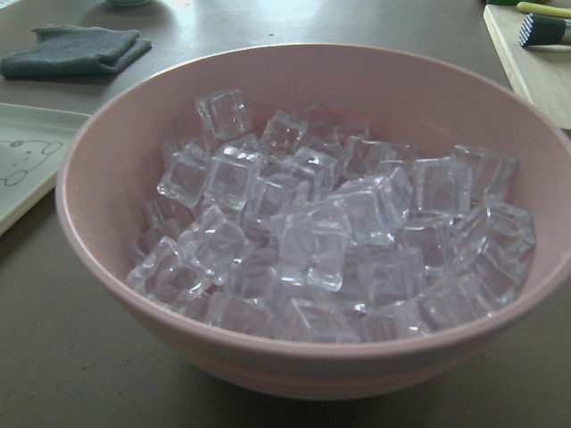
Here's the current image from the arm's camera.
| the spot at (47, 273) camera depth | 10 inches |
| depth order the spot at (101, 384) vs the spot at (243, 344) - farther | the spot at (101, 384) |
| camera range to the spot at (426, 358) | 4 inches |
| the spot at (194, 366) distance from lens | 8 inches |
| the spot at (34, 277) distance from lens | 10 inches |
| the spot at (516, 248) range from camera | 6 inches |
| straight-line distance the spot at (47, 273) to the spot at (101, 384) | 4 inches |
